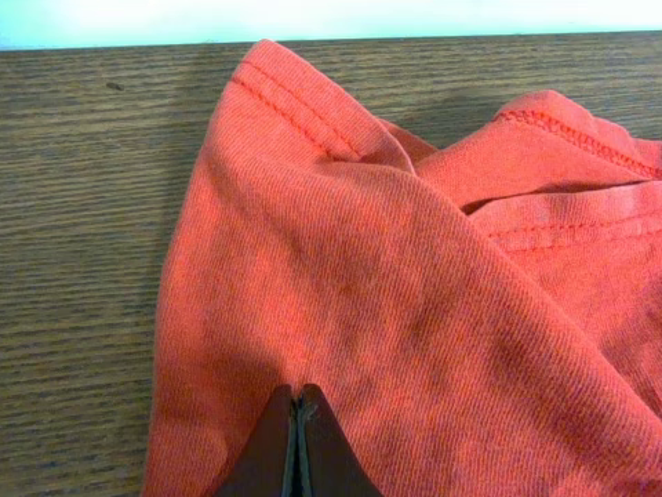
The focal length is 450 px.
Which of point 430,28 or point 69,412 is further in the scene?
point 430,28

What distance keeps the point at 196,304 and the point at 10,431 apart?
0.05 m

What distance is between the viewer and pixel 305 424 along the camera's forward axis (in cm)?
7.4

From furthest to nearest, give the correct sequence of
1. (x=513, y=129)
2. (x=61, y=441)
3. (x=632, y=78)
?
(x=632, y=78) > (x=513, y=129) > (x=61, y=441)

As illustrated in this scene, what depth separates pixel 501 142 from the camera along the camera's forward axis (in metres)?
0.14

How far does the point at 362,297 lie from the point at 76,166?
0.289 feet

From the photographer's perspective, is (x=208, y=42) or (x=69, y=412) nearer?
(x=69, y=412)

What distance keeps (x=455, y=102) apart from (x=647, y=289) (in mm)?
83

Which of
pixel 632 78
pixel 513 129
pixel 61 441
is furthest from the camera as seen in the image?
pixel 632 78

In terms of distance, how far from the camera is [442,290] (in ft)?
0.39

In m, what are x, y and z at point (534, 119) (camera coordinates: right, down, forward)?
(0.063, -0.040, 0.143)

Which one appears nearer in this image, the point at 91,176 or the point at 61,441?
the point at 61,441

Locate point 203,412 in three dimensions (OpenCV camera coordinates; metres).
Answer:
(-0.030, 0.039, 0.104)

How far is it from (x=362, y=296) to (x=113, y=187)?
0.07 m

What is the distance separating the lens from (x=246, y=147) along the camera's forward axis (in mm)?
123

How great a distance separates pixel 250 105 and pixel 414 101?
0.06m

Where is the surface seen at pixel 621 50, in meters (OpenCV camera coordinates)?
(0.111, -0.076, 0.178)

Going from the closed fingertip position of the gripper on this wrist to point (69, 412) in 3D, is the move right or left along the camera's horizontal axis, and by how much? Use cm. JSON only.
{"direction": "left", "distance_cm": 5.4}

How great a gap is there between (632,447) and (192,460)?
0.11 meters

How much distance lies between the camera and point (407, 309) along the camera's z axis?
118 mm

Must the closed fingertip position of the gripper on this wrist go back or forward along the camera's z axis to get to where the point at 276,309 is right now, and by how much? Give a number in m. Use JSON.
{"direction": "forward", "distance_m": 0.019}

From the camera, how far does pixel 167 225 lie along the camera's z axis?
0.396 ft

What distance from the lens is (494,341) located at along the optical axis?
0.12 m

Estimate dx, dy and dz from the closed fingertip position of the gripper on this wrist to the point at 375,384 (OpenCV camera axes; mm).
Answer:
(19, 0, 19)

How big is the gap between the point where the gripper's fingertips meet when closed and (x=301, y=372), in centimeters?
1.6

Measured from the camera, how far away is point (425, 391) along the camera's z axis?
115mm

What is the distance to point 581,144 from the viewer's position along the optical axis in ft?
0.48
